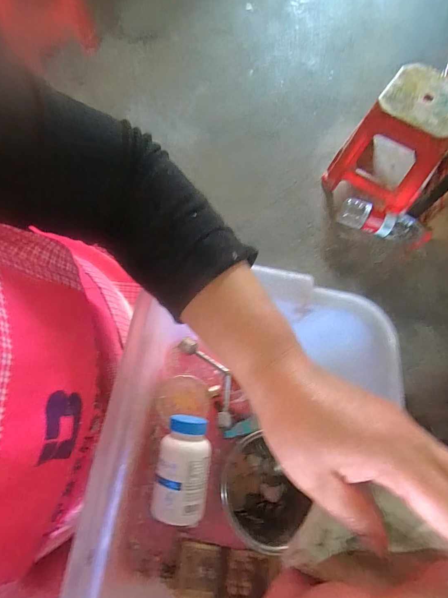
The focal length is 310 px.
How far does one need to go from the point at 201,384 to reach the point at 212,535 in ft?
0.60

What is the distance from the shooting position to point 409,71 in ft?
3.27

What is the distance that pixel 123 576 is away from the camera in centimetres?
35.6

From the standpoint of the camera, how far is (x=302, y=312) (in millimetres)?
336

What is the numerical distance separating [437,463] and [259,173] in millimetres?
1300

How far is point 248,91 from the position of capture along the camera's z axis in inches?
56.97

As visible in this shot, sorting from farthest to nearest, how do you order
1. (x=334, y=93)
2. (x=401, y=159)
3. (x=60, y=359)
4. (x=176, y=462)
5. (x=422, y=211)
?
(x=334, y=93)
(x=401, y=159)
(x=422, y=211)
(x=176, y=462)
(x=60, y=359)

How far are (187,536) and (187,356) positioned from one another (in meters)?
0.23

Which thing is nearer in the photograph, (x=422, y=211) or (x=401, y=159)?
(x=422, y=211)

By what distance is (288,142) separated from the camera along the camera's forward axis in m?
1.34

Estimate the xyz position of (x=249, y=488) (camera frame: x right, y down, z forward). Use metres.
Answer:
(0.031, 0.247, 0.405)

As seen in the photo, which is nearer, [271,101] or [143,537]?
[143,537]

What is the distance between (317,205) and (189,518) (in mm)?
1139

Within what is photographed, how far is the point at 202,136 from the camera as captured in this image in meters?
1.35

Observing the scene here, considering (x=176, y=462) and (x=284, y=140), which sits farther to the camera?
(x=284, y=140)

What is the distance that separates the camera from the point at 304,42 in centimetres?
154.3

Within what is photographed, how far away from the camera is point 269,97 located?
143.3 cm

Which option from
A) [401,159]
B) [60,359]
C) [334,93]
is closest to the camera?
[60,359]

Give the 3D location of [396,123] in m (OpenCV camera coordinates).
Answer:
(0.528, -0.541, 0.993)

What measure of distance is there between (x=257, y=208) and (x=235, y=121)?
15.55 inches

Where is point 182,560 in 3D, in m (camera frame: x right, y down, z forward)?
(-0.052, 0.313, 0.365)

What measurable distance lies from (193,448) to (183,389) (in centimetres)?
8.5

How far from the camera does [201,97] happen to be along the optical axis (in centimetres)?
148.3
